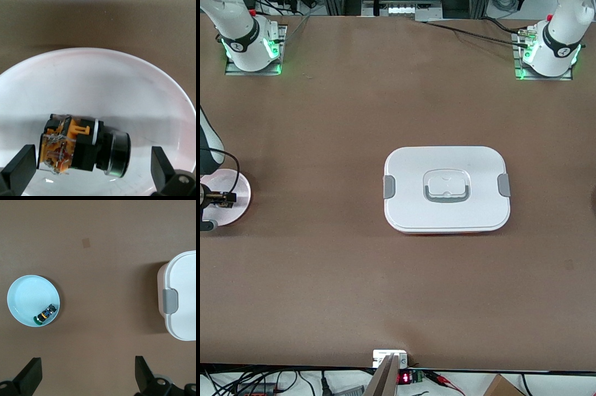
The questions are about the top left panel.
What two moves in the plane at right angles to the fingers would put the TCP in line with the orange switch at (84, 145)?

The move is 0.6 cm left and 1.5 cm up.

